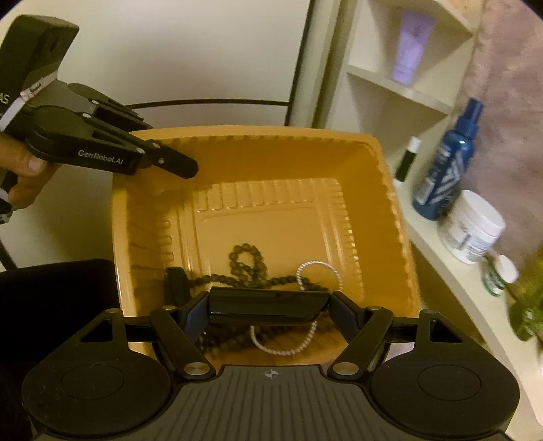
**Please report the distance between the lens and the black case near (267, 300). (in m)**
0.129 m

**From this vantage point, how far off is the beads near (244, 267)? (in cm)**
23.9 cm

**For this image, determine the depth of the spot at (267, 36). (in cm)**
39.2 cm

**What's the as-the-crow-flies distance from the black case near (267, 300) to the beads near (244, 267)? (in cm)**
11.3 cm

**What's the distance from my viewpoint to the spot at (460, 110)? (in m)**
0.211 m

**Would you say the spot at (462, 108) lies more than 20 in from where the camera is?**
no

